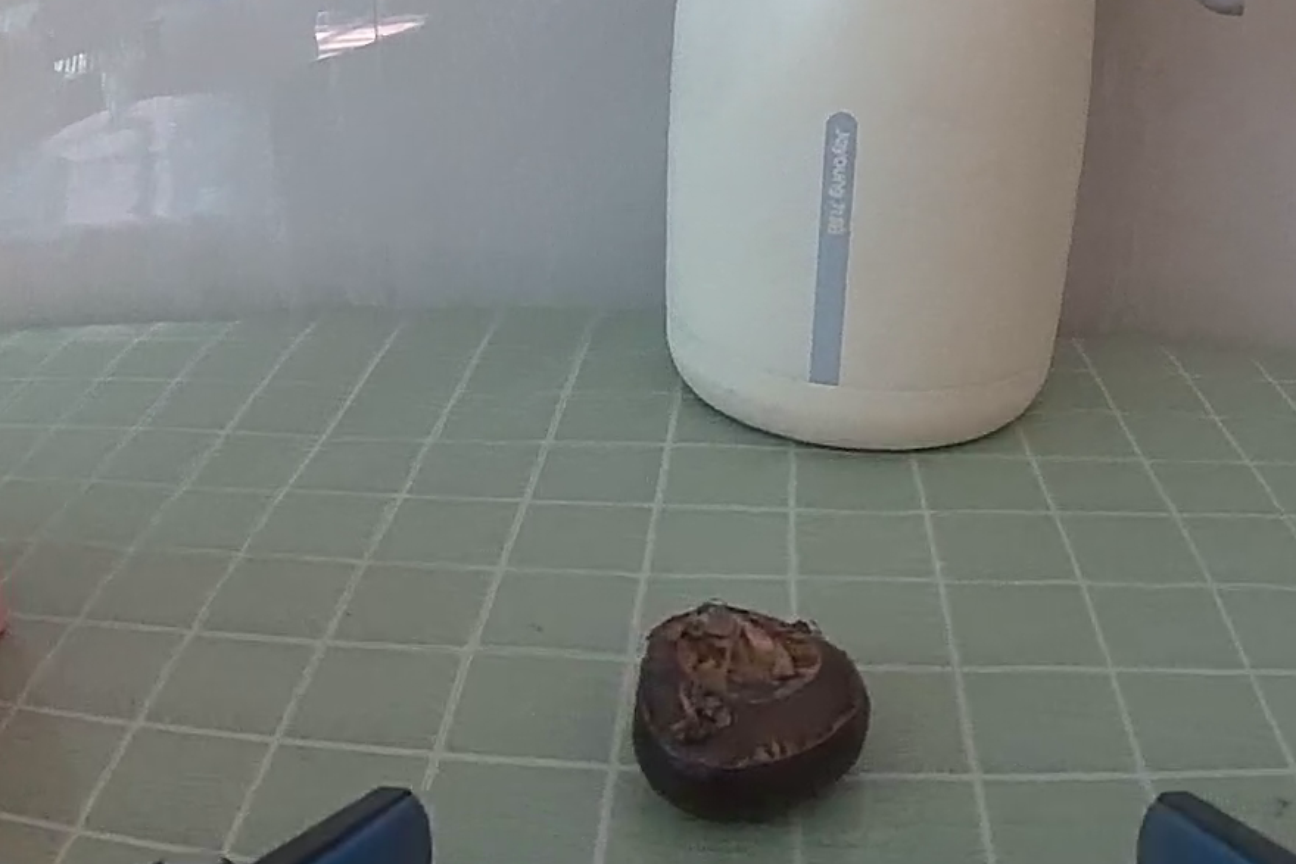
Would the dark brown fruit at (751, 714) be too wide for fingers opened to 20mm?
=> Yes.
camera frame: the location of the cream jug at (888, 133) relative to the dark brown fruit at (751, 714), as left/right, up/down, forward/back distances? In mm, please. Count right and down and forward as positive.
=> 33, -140, 82
